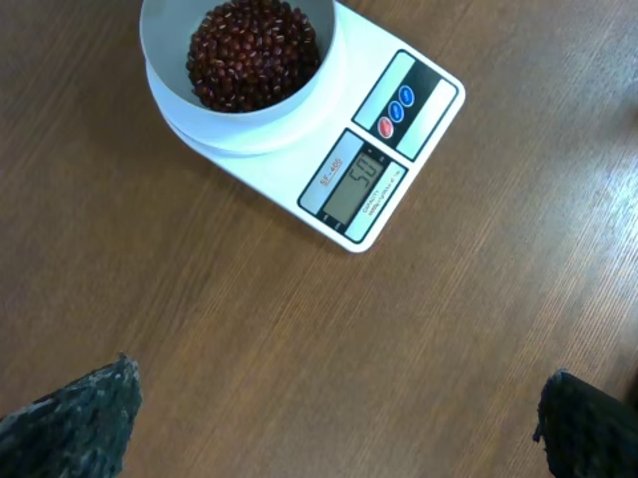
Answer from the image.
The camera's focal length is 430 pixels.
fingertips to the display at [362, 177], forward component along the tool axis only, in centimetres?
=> 23.3 centimetres
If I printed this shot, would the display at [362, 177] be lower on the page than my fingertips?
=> No
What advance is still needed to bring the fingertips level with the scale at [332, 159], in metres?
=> 0.237 metres
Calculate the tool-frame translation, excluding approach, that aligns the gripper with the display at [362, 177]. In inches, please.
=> Right 0.5 inches and down 1.0 inches
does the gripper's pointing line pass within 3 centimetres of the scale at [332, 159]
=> Yes
